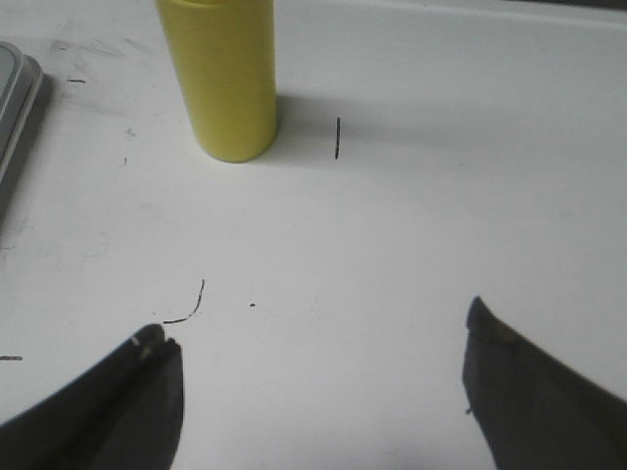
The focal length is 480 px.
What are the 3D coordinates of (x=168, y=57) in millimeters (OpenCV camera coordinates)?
(-117, -136, 397)

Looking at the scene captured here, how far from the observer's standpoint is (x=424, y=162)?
0.368 m

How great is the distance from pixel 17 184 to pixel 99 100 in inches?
3.43

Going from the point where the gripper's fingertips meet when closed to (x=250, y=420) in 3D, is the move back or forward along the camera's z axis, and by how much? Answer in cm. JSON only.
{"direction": "forward", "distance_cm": 16.7}

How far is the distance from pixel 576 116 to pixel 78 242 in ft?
1.279

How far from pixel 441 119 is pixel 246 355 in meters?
0.235

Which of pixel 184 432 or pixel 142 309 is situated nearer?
pixel 184 432

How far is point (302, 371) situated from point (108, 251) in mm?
151

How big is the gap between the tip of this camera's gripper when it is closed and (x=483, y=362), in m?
0.036

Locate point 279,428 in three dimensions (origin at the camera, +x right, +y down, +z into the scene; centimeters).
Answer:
(-1.8, 11.9, 28.2)

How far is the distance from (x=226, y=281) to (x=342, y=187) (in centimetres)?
10.8

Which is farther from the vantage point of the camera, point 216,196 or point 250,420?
point 216,196

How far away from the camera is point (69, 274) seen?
1.033 feet

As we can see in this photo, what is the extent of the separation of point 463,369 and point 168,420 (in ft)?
0.227

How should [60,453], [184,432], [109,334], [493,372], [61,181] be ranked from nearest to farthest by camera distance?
1. [60,453]
2. [493,372]
3. [184,432]
4. [109,334]
5. [61,181]

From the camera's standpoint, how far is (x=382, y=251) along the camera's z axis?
334 millimetres

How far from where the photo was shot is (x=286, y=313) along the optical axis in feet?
1.021

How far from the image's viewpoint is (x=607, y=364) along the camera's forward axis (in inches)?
12.08

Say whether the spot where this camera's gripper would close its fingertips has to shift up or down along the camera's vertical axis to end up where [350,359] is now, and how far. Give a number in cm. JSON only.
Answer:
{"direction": "down", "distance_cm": 5.3}

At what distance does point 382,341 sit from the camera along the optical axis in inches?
12.08

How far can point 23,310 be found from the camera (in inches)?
11.94

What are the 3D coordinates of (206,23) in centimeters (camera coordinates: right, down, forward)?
(-5.1, -9.7, 23.5)

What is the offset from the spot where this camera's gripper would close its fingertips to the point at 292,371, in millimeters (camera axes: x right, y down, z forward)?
(-14, 59, 180)

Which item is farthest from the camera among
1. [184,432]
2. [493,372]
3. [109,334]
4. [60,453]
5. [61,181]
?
[61,181]

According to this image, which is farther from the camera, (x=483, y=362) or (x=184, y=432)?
(x=184, y=432)

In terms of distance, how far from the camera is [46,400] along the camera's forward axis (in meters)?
0.080

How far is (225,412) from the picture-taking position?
0.284 metres
